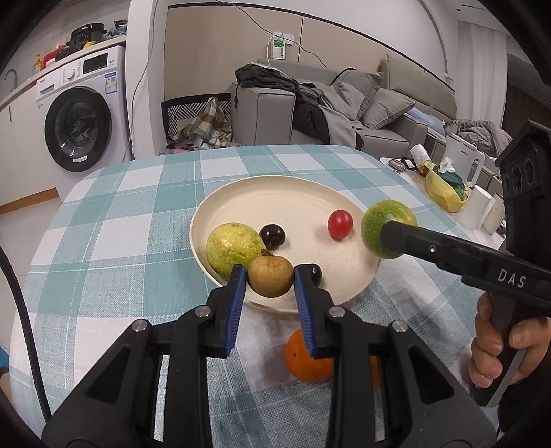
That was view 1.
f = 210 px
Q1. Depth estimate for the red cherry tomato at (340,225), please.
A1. 218 mm

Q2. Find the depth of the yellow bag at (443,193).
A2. 481 mm

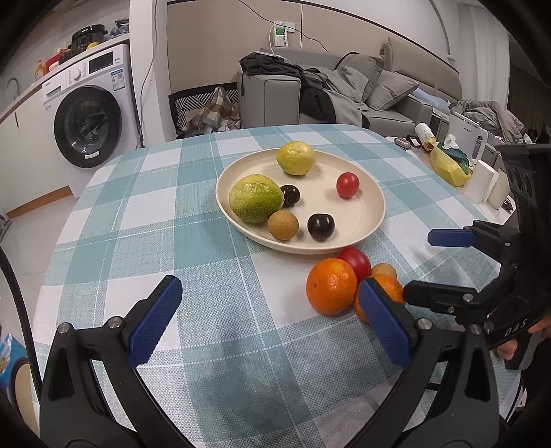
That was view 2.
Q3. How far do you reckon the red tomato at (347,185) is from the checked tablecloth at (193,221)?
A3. 185 mm

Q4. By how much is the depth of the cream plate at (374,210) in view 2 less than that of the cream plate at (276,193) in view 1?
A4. 62 mm

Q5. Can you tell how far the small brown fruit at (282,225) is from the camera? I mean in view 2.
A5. 188 mm

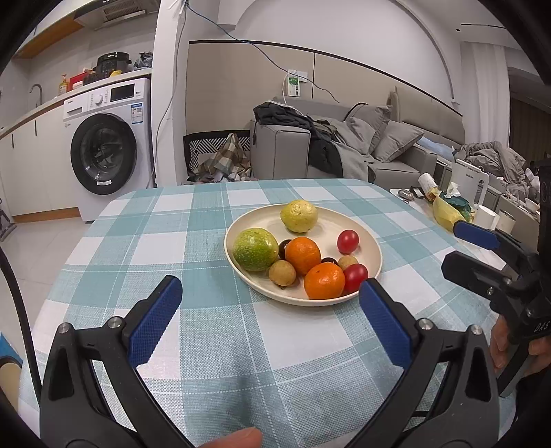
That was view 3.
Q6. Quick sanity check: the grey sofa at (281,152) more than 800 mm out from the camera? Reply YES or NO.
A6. YES

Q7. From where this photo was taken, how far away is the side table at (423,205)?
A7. 689 mm

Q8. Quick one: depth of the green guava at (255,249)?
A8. 212 mm

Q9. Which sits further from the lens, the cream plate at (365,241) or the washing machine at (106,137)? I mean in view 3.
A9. the washing machine

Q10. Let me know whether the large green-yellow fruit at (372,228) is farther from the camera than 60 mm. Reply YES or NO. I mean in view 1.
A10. YES

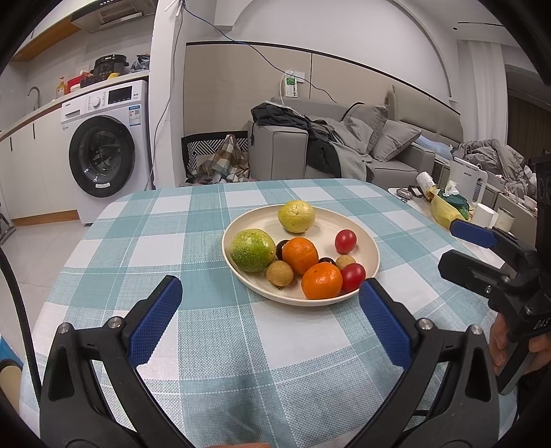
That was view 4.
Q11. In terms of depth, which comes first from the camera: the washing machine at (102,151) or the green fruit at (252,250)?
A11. the green fruit

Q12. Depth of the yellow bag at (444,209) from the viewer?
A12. 514 mm

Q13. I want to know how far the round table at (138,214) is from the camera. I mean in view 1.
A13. 242 mm

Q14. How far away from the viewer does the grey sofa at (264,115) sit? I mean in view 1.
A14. 870 mm

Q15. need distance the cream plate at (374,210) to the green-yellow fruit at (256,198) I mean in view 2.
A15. 137 mm

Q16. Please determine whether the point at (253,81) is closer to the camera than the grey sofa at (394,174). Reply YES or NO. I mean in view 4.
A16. NO

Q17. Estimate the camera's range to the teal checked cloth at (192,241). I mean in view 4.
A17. 287 mm

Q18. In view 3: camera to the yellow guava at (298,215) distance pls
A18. 286 mm

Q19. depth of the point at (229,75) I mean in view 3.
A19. 1356 mm

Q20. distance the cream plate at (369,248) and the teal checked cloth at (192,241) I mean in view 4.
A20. 245 mm

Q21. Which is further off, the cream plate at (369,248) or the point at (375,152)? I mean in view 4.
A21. the point at (375,152)

